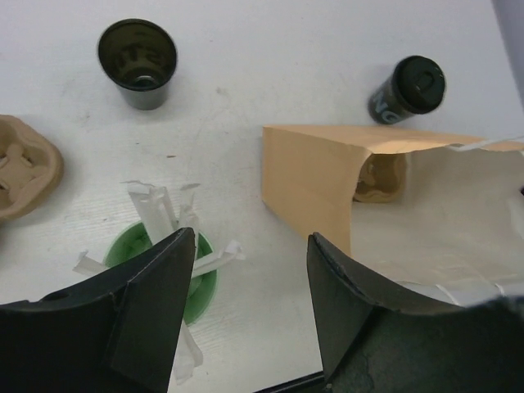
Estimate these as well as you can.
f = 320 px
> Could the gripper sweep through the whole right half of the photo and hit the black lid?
Yes
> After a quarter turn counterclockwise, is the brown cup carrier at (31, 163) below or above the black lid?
Below
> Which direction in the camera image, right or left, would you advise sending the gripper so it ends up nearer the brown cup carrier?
Left
